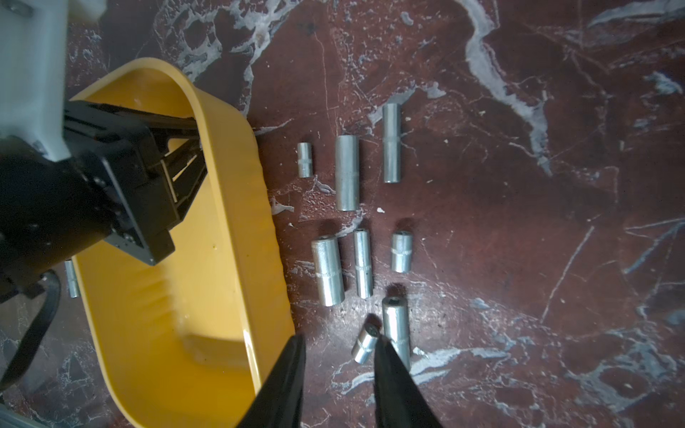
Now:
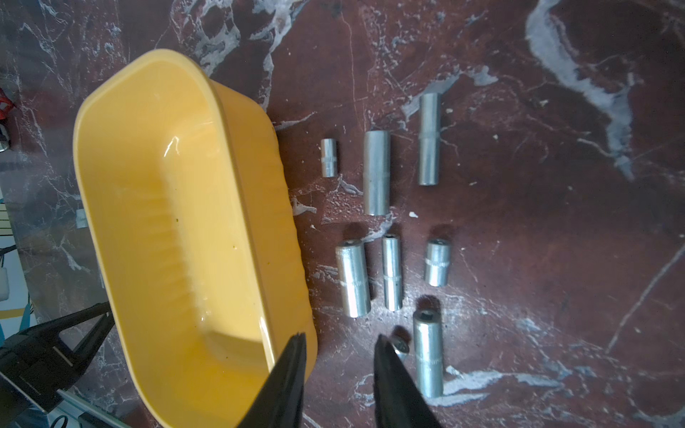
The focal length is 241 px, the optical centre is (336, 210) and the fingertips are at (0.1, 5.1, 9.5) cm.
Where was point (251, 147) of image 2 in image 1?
[232, 149]
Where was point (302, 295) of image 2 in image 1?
[280, 291]
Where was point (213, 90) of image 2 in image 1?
[197, 97]
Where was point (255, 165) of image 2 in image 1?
[236, 165]
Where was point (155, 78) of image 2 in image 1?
[138, 84]
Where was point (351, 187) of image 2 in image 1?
[325, 187]
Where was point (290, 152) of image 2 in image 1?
[269, 155]
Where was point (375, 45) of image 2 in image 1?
[344, 61]
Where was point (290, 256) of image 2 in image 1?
[269, 253]
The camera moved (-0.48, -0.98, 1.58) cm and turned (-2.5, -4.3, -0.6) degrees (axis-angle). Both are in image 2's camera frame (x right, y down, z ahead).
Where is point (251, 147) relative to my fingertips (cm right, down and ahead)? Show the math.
Same point in image 1: (232, 149)
Lens distortion: small
Corrected for the turn = (232, 149) rotated by (2.5, 4.3, 0.6) degrees = (252, 139)
Disparity in y = 139 - 147 = -8 px, too small to triangulate
Estimated depth ≈ 14.7 cm
Right of the camera ≈ -5.2 cm
Down from the camera ≈ -3.6 cm
From the fingertips = (right, down, depth) - fingertips = (-5.2, -3.6, 14.7) - (0.1, 5.1, 9.5) = (-5.3, -8.7, 5.2) cm
Between the fingers? no
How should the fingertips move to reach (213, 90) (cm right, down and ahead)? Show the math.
Same point in image 1: (197, 97)
Lens distortion: small
Corrected for the turn = (197, 97) rotated by (2.5, 4.3, 0.6) degrees = (219, 87)
Disparity in x = 219 - 213 = 6 px, too small to triangulate
Estimated depth ≈ 12.3 cm
Right of the camera ≈ -6.3 cm
Down from the camera ≈ -5.7 cm
From the fingertips = (right, down, depth) - fingertips = (-6.3, -5.7, 12.3) - (0.1, 5.1, 9.5) = (-6.4, -10.8, 2.8) cm
Between the fingers? no
